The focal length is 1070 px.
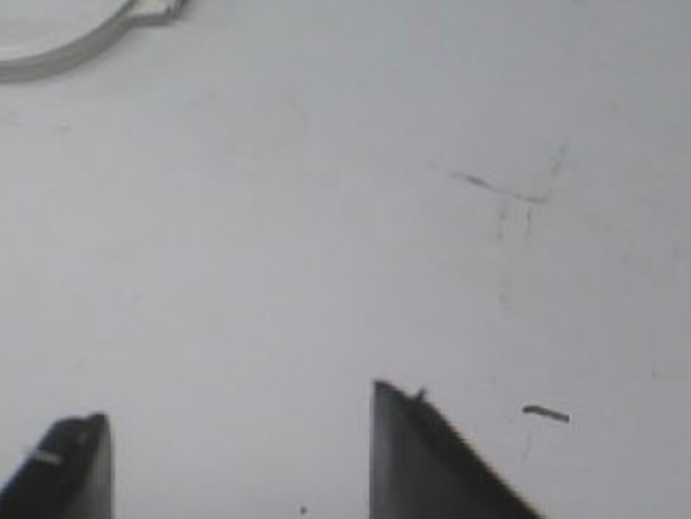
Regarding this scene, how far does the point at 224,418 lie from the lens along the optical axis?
358mm

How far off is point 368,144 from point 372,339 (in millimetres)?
69

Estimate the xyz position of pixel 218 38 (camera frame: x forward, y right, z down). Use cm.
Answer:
(38.2, -4.6, -8.0)

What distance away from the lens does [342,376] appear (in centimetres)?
36.5

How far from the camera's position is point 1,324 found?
13.93 inches

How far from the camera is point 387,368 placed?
367mm

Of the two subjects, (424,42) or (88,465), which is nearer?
(88,465)

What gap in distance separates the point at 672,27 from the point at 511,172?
0.082 meters

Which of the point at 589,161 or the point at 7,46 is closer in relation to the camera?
the point at 7,46

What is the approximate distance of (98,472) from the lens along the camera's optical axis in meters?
0.101

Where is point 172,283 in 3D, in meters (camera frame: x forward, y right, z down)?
(0.364, -0.059, 0.008)

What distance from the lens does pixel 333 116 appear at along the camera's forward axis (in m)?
0.381

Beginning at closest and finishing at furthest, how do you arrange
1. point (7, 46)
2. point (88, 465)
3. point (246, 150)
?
point (88, 465)
point (7, 46)
point (246, 150)

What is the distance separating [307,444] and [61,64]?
15.6 centimetres

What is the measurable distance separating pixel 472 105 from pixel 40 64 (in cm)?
15.4

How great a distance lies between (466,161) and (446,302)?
51mm

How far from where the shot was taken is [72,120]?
37.0 centimetres

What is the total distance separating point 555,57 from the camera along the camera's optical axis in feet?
1.295

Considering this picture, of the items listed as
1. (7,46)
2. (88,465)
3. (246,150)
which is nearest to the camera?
(88,465)

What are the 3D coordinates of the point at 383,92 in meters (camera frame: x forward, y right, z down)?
(0.385, 0.014, -0.060)

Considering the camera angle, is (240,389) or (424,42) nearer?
(240,389)

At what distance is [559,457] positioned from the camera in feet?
1.210

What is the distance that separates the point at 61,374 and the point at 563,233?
0.179 metres
